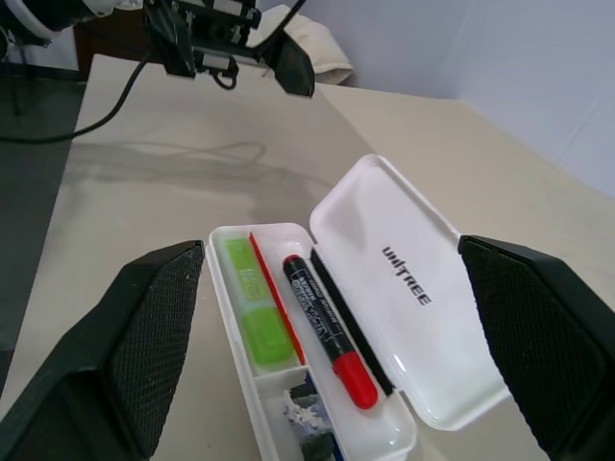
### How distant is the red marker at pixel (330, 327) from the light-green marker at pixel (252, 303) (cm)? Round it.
6 cm.

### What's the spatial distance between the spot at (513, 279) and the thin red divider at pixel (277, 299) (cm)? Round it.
20 cm.

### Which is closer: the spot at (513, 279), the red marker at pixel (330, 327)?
The spot at (513, 279).

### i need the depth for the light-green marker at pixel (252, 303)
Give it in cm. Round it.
27 cm.

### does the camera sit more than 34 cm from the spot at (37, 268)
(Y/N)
N.

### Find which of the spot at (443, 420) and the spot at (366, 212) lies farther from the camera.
The spot at (366, 212).

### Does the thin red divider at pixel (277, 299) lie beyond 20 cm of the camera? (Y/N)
Y.

